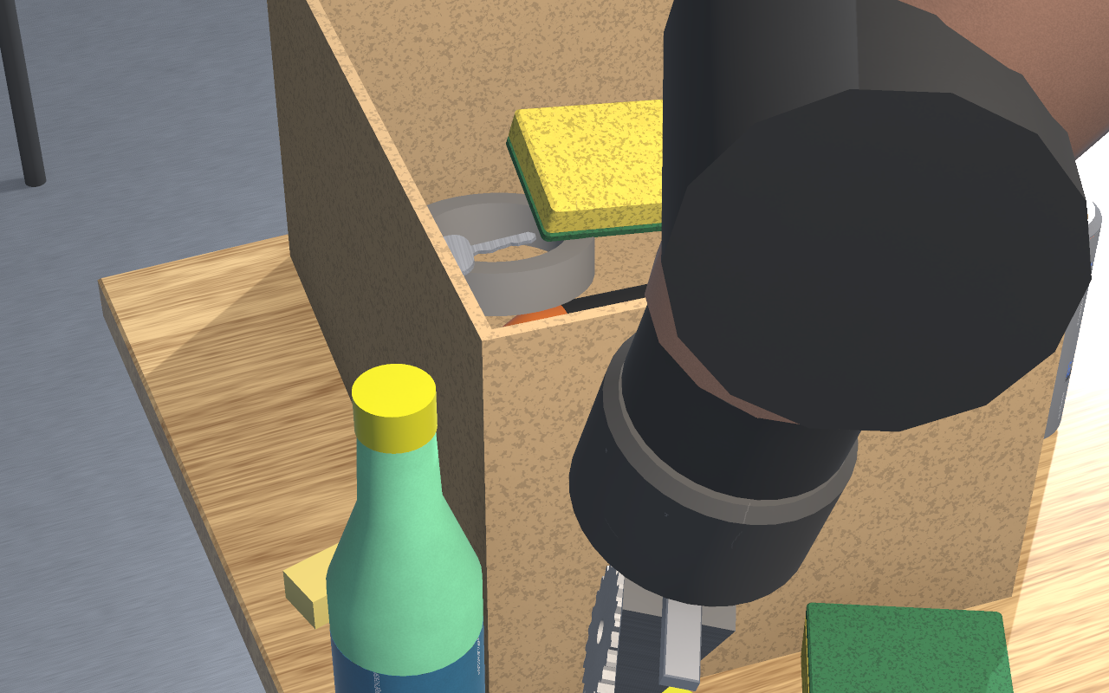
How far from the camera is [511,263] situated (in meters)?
1.046

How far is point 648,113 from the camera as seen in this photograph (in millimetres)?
1104

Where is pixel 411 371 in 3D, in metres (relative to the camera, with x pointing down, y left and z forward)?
(0.009, 0.052, 0.741)

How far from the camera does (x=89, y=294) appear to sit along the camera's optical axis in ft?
8.378

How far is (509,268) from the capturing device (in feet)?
3.416

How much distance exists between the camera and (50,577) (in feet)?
7.100

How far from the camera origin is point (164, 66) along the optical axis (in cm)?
298.6

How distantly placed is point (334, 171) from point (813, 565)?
0.298 meters

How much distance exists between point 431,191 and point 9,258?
1552 millimetres

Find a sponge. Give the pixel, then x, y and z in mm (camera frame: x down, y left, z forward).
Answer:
[591, 167], at (-93, -19, 1070)

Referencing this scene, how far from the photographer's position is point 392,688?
786 mm

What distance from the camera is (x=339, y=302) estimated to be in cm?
106.1

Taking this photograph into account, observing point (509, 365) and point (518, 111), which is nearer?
point (509, 365)

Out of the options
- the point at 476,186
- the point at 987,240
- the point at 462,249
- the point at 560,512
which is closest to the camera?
the point at 987,240

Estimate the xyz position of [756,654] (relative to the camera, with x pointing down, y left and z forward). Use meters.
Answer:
(0.141, -0.092, 0.939)

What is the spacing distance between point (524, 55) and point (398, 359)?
0.923 feet

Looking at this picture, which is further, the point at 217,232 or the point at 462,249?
the point at 217,232

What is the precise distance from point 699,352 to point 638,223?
0.563 metres
